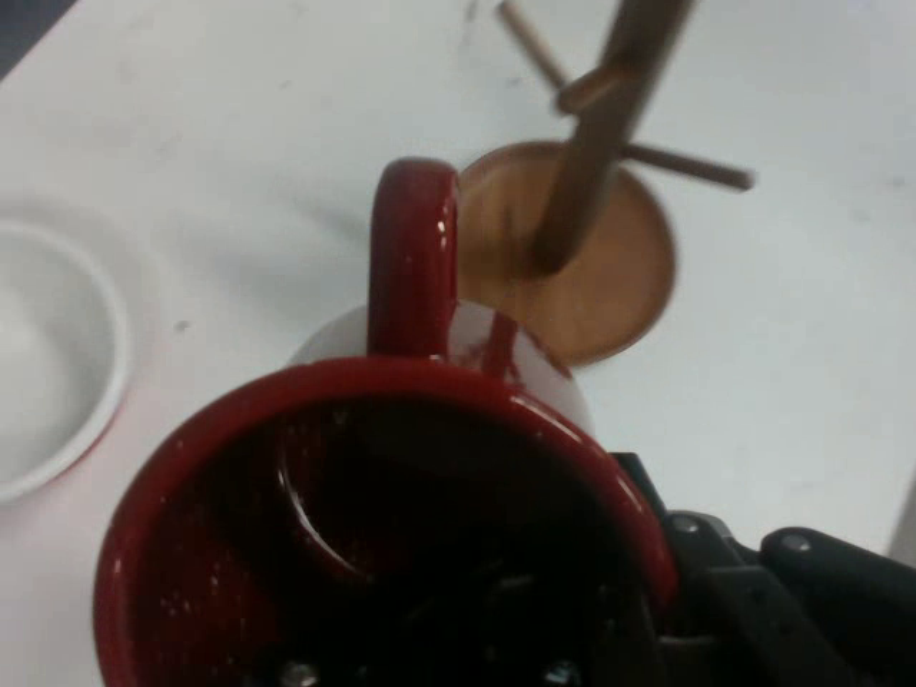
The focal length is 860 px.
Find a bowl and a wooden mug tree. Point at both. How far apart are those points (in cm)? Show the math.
Bowl: at (50, 358), depth ≈ 46.2 cm
Wooden mug tree: at (590, 215), depth ≈ 45.7 cm
Difference across the image ≈ 29.5 cm
Depth difference = 46.2 − 45.7 = 0.5 cm
Straight-line distance = √(difference across the image² + depth difference²) = √(29.5² + 0.5²) = 29.5 cm
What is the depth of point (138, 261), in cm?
49.7
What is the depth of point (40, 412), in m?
0.45
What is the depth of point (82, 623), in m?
0.43
